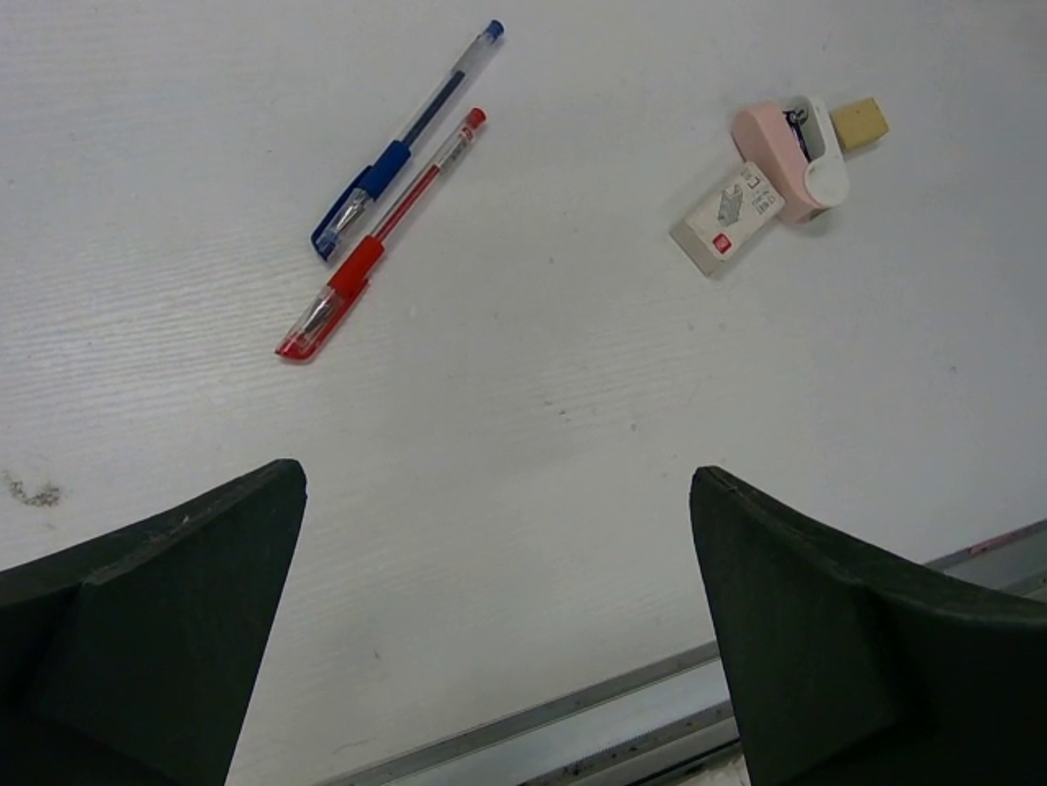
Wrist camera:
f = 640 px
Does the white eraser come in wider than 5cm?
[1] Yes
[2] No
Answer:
2
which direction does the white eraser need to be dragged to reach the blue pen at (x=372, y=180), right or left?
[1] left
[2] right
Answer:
1
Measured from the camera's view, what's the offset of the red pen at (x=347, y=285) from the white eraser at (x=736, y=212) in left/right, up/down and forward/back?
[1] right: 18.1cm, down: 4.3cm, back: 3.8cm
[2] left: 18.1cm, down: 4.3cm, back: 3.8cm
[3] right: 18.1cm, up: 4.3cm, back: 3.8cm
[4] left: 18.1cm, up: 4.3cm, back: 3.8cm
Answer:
2
